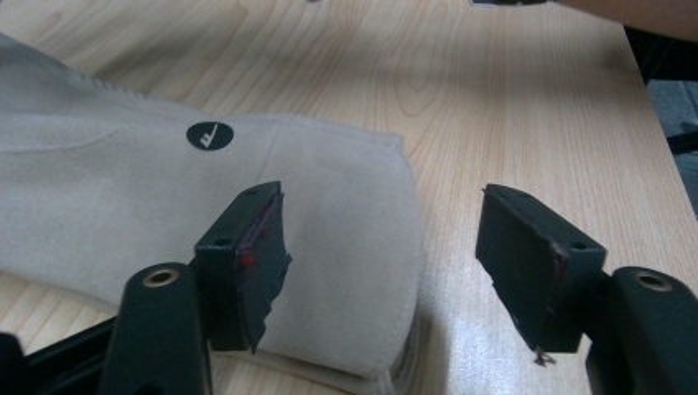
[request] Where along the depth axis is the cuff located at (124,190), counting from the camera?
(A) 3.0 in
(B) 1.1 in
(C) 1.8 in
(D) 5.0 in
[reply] D
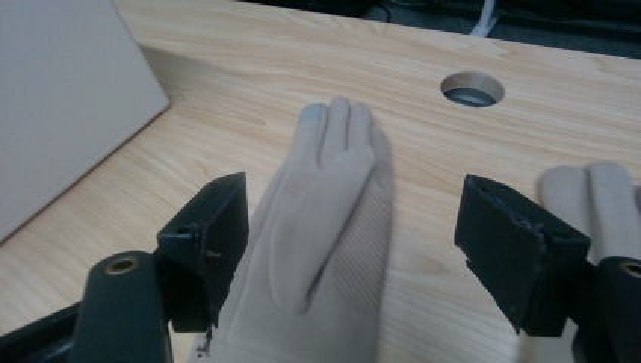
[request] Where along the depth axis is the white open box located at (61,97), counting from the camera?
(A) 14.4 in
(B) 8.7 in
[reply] B
